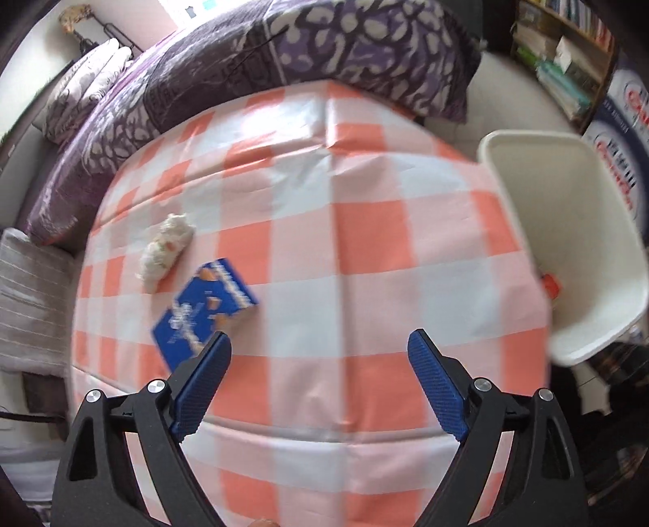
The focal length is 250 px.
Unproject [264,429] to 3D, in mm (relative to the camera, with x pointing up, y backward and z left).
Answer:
(-124, -161, 43)

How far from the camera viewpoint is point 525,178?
21.4cm

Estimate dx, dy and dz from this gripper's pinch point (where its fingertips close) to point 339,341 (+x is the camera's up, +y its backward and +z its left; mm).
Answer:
(-16, -37, -14)

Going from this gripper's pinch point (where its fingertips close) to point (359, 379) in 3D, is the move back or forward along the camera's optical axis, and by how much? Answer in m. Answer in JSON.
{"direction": "forward", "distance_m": 0.026}

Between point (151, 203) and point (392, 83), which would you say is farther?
point (392, 83)

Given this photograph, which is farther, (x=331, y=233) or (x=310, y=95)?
(x=310, y=95)

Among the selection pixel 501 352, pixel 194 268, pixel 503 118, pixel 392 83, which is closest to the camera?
pixel 501 352

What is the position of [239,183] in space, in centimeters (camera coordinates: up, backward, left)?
(8.5, -22.9, 7.9)

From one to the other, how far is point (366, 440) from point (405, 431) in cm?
2.7

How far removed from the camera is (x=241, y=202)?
224 millimetres

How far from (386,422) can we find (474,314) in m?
0.095

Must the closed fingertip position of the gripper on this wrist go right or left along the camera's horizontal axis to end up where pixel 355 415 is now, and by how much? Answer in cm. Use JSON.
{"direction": "right", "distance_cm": 2.5}

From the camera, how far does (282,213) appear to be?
208 mm

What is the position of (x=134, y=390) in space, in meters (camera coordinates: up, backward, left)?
(-0.142, -0.204, 0.215)

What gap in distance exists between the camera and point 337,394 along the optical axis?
157 mm

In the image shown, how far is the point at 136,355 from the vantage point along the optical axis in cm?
21.5

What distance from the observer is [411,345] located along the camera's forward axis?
0.108 metres

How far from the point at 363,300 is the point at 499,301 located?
9.9 cm

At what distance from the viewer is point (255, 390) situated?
173 millimetres

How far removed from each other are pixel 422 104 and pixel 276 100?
21.5 centimetres

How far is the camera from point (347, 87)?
0.875 feet

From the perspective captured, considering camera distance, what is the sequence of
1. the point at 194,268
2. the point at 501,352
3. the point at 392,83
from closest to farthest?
1. the point at 501,352
2. the point at 194,268
3. the point at 392,83

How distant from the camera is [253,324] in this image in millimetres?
188

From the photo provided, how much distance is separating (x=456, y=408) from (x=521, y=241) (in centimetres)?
15.2

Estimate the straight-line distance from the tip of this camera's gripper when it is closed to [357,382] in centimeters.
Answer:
5.6

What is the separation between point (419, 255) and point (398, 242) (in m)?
0.018
